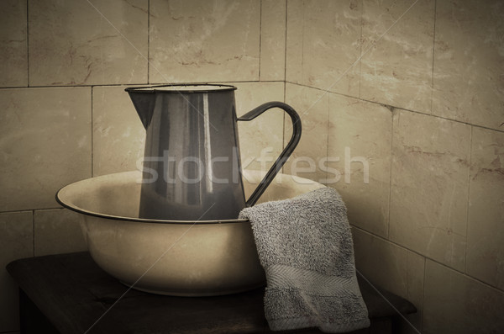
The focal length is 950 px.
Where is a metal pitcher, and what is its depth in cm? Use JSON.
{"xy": [197, 151], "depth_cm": 140.4}
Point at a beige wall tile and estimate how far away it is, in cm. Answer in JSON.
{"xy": [485, 208], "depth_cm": 127.7}
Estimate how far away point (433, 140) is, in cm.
136.5
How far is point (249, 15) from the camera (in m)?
1.739
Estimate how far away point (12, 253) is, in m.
1.624
